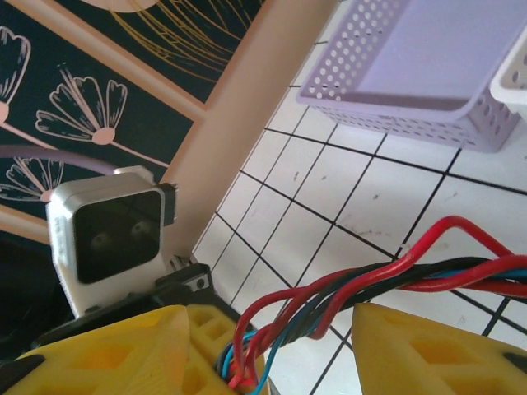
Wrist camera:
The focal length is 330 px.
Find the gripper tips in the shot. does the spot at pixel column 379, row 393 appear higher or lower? lower
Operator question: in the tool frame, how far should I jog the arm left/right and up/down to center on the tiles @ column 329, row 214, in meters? 0.084 right, 0.134 down
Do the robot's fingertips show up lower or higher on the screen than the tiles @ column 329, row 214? lower
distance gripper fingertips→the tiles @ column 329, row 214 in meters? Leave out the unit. 0.346
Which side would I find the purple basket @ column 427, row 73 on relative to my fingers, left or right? right
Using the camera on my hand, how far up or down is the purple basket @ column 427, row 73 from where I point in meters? 0.036 up
